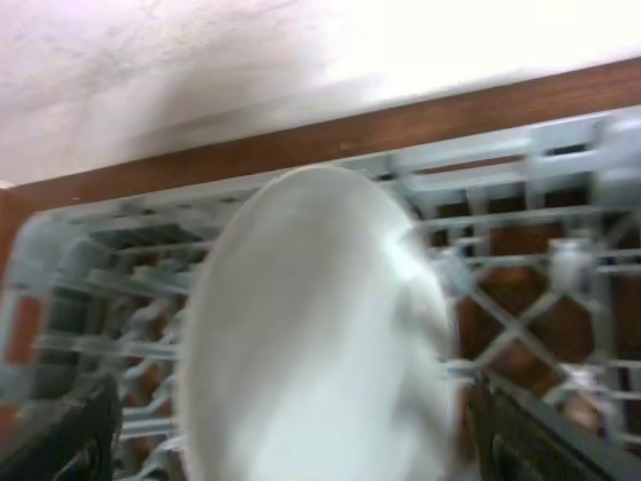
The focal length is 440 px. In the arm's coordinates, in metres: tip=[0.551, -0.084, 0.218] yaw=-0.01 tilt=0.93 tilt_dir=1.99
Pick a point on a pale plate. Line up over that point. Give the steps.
Pale plate: pixel (311, 333)
Where the gripper would land: (459, 403)
Gap right in the image ≈ -0.046 m
Gap up in the image ≈ 0.031 m
Image right, in the arm's axes = (cos(yaw), sin(yaw)) = (cos(-0.01), sin(-0.01)) = (1.000, -0.010)
Image up, in the arm's axes = (-sin(yaw), cos(yaw)) = (0.010, 1.000)
Move = gap right * image right + gap up * image up = -0.046 * (1.000, -0.010) + 0.031 * (0.010, 1.000) = (-0.046, 0.031) m
Goal = tip + move = (0.551, -0.084) + (-0.046, 0.031) = (0.505, -0.053) m
Distance to move = sqrt((-0.046)^2 + 0.031^2) = 0.055 m
Lined up before the move (within 0.02 m)? 0.055 >= 0.02, so no
